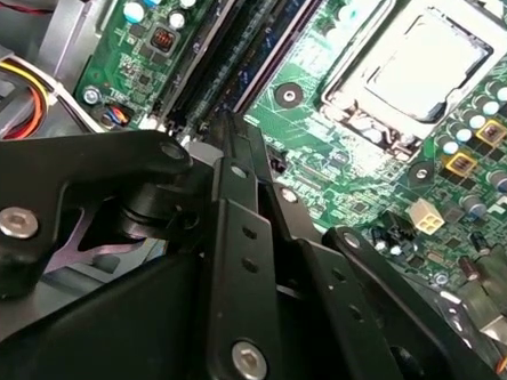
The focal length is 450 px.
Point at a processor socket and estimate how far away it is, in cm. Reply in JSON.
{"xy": [428, 42], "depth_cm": 17.4}
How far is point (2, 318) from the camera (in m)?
0.069
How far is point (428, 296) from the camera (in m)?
0.250
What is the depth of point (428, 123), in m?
0.192
